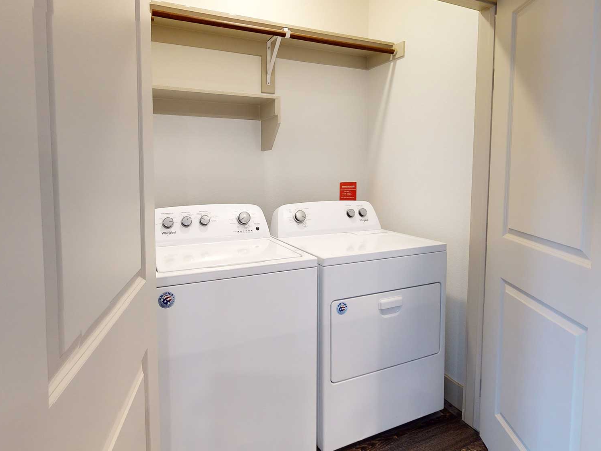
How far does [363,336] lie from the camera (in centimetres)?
165

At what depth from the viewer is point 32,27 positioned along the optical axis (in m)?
0.31

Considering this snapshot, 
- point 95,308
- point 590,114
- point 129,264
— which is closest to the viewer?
point 95,308

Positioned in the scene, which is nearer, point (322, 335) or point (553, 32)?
point (553, 32)

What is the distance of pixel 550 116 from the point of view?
1.16 m

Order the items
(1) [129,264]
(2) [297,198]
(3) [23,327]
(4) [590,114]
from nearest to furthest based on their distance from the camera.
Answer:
(3) [23,327] < (1) [129,264] < (4) [590,114] < (2) [297,198]

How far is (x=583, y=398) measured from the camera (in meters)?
1.06

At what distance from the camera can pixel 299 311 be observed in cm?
154

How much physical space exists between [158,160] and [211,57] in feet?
2.03

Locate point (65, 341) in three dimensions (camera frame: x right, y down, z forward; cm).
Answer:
(-23, 11, 39)

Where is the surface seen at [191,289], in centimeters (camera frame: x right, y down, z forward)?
(-37, 22, 136)

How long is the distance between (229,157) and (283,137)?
1.15 ft

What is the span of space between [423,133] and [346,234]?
0.69 m

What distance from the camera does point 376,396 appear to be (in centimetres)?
171

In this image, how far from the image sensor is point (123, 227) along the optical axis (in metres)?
0.59

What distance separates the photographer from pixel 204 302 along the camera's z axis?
4.53ft

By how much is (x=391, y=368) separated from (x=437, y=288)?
42 cm

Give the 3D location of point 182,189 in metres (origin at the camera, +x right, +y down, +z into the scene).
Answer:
(-0.64, -0.19, 2.16)

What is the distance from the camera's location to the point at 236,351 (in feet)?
4.74

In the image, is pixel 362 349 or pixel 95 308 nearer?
pixel 95 308

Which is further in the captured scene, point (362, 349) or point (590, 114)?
point (362, 349)

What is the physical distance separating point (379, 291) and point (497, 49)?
106 centimetres

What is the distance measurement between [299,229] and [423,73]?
1.07 meters
